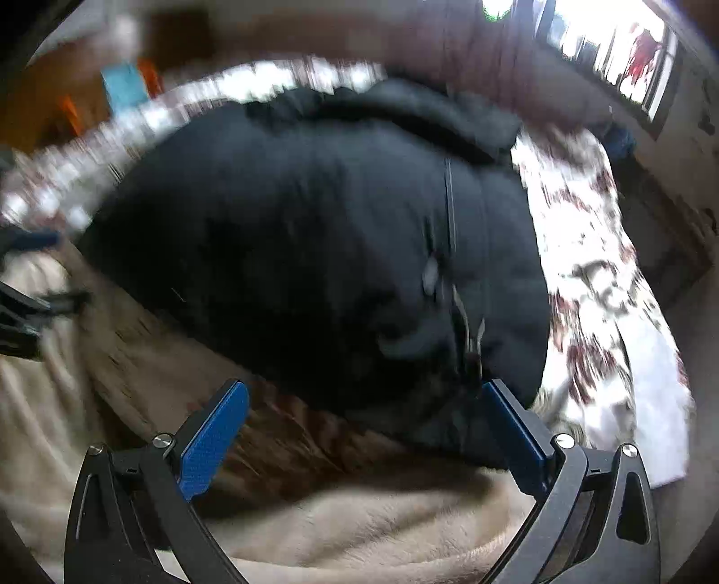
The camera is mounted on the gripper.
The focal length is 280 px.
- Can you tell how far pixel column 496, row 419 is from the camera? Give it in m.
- Estimated at 0.093 m.
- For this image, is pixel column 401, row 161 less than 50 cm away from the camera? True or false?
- True
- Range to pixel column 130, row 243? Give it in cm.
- The camera is 19.4 cm from pixel column 130, row 243.
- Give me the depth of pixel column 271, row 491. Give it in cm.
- Its depth is about 18.0 cm.
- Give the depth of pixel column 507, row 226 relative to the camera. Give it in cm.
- 22.2 cm, roughly.
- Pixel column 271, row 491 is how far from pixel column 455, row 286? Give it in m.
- I'd say 0.216 m.
